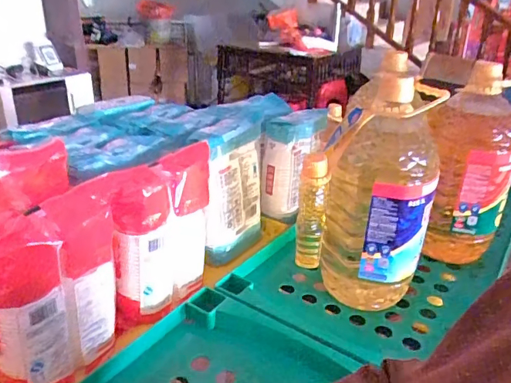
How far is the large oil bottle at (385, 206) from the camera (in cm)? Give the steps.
Edge pixels: (394, 73), (362, 310)
Real size ≈ 34.5 cm
Apparent size = √((394 − 362)² + (310 − 73)²) = 239 px
Focal length ≈ 460 px
Depth = focal length × real size / apparent size = 460 × 34.5 / 239 = 66.4 cm
